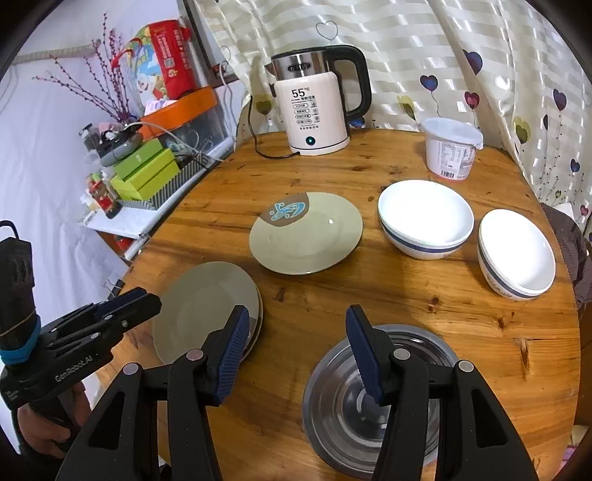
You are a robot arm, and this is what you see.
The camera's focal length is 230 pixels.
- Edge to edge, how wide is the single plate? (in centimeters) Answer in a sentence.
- The span of the single plate from edge to edge is 15.0 cm.
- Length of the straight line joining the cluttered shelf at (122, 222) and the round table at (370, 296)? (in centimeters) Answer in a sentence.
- The straight-line distance between the cluttered shelf and the round table is 67.9 cm.
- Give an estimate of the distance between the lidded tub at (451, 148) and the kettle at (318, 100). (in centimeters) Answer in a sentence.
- The actual distance between the lidded tub and the kettle is close to 26.1 cm.
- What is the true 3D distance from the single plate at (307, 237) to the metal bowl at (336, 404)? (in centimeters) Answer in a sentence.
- The direct distance between the single plate and the metal bowl works out to 20.4 cm.
